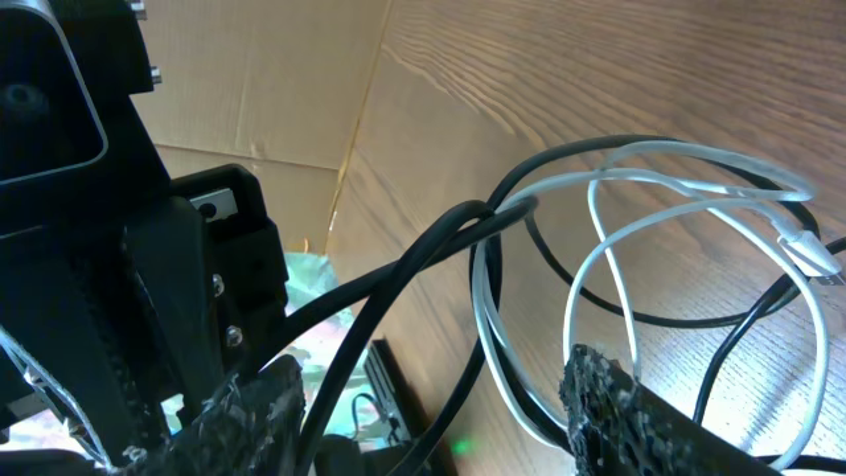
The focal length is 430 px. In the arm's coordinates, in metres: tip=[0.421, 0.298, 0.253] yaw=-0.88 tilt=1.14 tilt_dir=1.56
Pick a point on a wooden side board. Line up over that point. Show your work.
Wooden side board: pixel (512, 77)
Spot straight below the gripper: (840, 355)
Error right in the image ≈ -0.227 m
Error up in the image ≈ 0.279 m
Image right, in the arm's axes = (cos(yaw), sin(yaw)) = (cos(-0.88), sin(-0.88)) = (0.637, -0.771)
Image up, in the arm's axes = (-sin(yaw), cos(yaw)) = (0.771, 0.637)
Move = error right × image right + error up × image up = -0.227 × (0.637, -0.771) + 0.279 × (0.771, 0.637) = (0.071, 0.353) m
Target = tip + move = (0.421, 0.298) + (0.071, 0.353) = (0.492, 0.651) m
Length of the move = √(0.071² + 0.353²) = 0.360 m
Lined up to begin with (within 0.02 m)? 0.360 ≥ 0.02, so no
